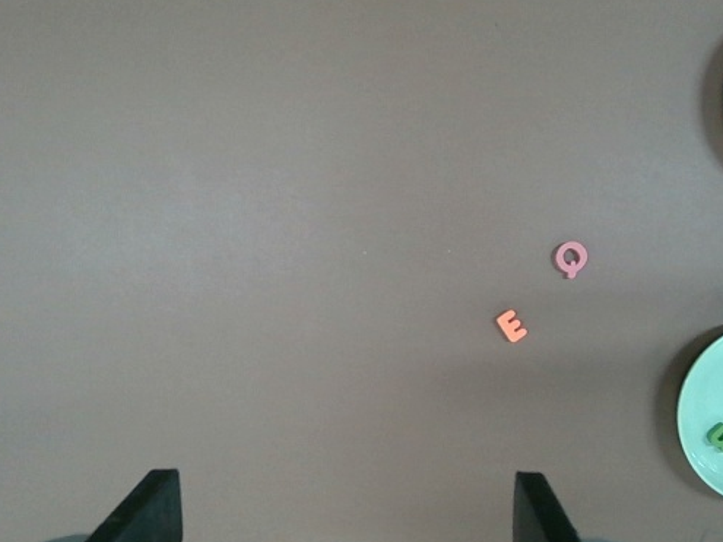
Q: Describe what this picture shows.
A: Two small letters, a pink Q and an orange E, lie on a plain surface near a light turquoise plate holding a green piece, with dark gripper fingers at the bottom edge.
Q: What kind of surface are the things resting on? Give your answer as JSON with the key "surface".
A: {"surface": "plain, smooth grey-brown surface"}
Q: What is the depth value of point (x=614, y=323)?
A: 600 millimetres.
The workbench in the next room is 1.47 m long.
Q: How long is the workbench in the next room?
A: 1.47 m
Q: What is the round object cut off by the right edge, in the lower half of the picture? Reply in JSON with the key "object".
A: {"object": "plate"}
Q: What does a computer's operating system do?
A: It manages the computer's hardware and lets other programs run on it.
